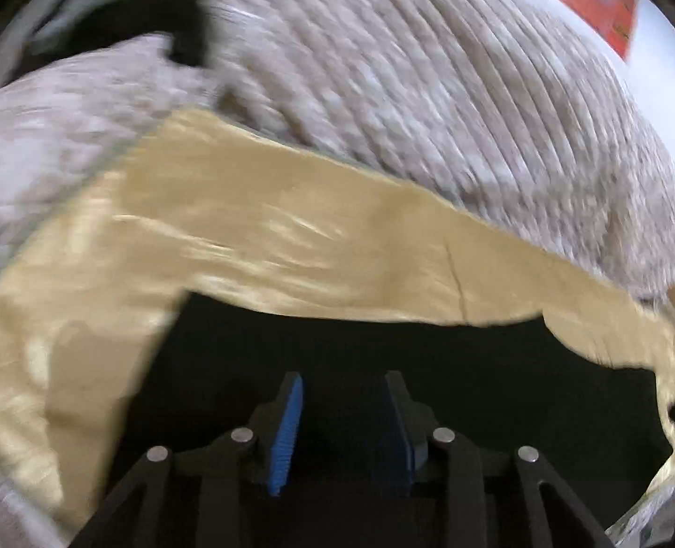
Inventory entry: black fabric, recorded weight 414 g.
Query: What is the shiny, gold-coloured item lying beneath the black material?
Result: A satin-like cloth
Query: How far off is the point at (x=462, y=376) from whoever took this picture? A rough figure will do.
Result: 0.19 m
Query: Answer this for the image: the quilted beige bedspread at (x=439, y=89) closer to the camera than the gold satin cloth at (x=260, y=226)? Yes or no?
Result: no
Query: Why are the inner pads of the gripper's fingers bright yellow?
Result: They are blue, not yellow.
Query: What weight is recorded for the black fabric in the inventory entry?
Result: The recorded weight of the black fabric is 414 g.
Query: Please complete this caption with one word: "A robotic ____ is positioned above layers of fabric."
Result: Gripper
